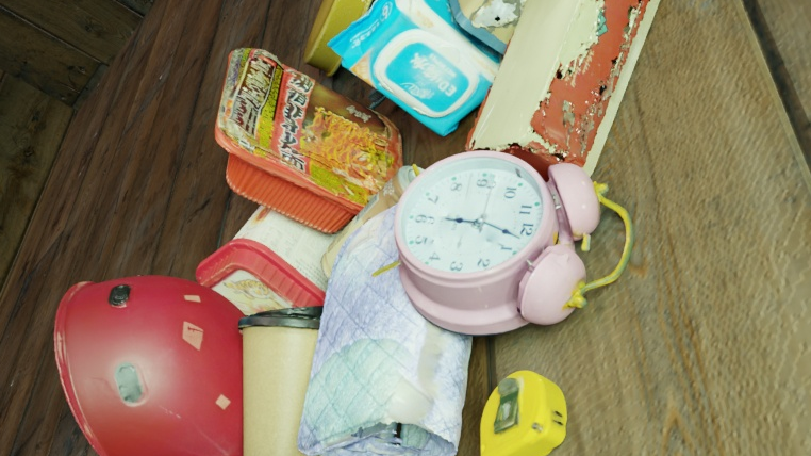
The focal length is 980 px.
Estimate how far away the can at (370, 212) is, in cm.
81.7
